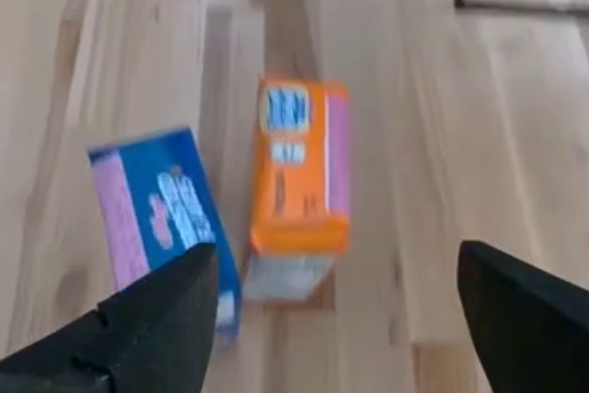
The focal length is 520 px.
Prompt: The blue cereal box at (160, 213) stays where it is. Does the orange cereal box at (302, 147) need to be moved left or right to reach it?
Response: left

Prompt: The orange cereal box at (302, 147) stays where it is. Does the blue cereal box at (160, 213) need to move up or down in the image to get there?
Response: up

